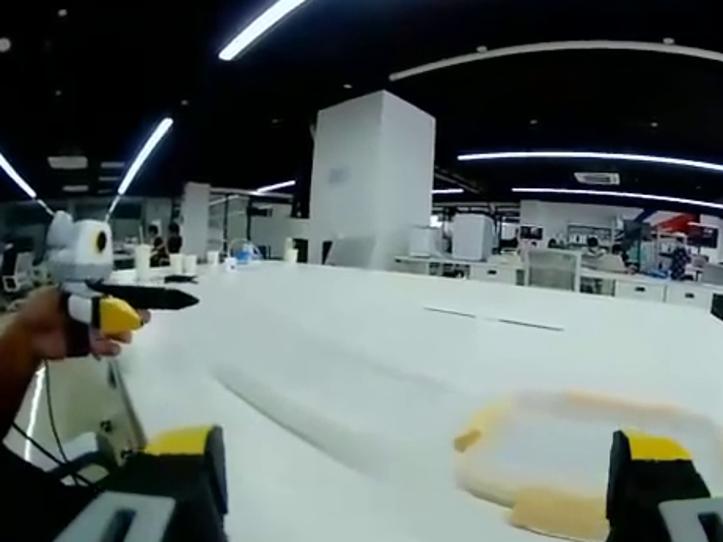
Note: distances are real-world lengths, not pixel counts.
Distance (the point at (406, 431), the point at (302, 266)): 1.516 m.
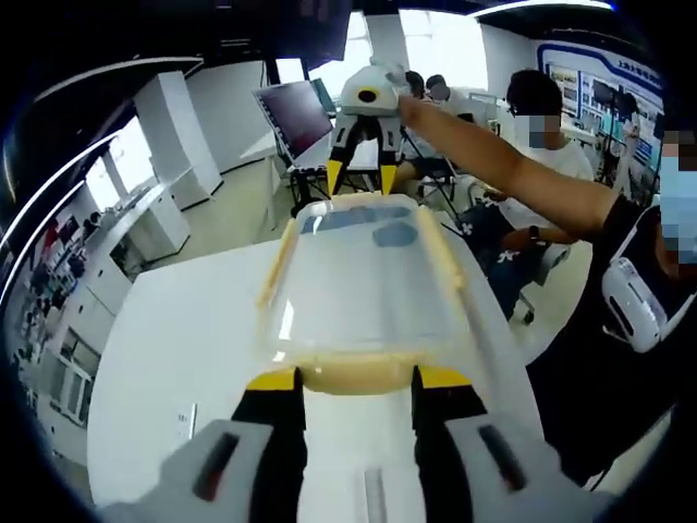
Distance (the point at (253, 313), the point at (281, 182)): 2.782 m.
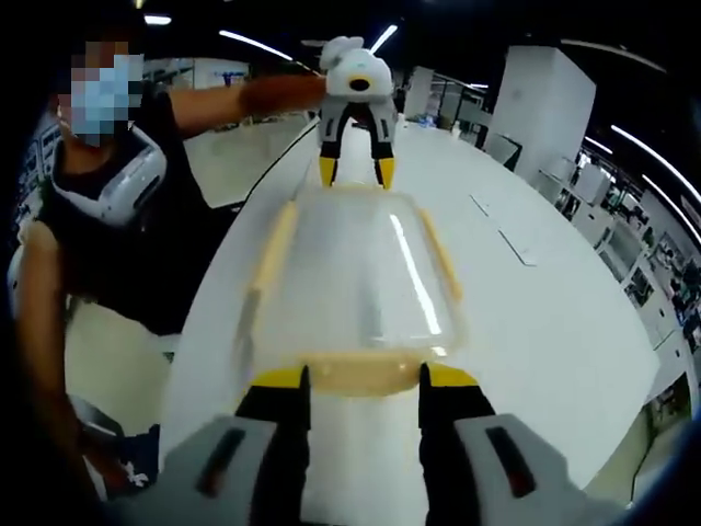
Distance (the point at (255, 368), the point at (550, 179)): 3.454 m.
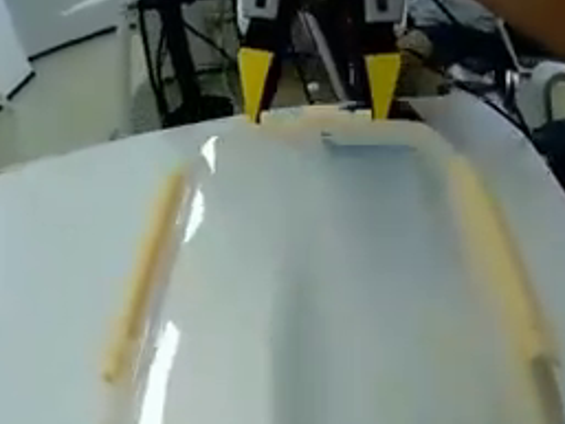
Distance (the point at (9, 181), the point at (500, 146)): 0.564 m.
